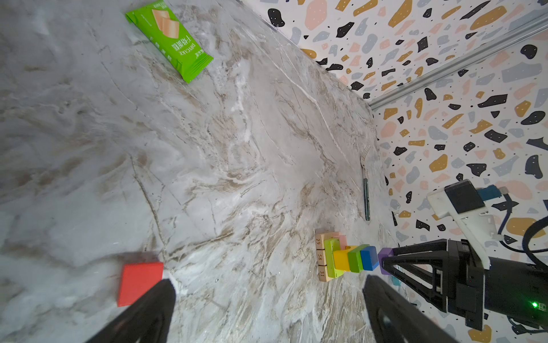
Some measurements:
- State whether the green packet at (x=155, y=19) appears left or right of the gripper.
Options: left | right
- left
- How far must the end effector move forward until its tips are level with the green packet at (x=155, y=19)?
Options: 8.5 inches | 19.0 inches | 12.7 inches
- 8.5 inches
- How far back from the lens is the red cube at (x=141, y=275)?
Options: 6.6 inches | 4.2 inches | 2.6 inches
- 6.6 inches
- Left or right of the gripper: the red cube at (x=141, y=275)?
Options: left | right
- left
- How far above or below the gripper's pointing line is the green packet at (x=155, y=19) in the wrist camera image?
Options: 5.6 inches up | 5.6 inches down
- 5.6 inches up
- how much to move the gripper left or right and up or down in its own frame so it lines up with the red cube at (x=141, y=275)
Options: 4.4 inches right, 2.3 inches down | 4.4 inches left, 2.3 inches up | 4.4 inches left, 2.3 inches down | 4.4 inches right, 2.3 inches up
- 4.4 inches left, 2.3 inches down
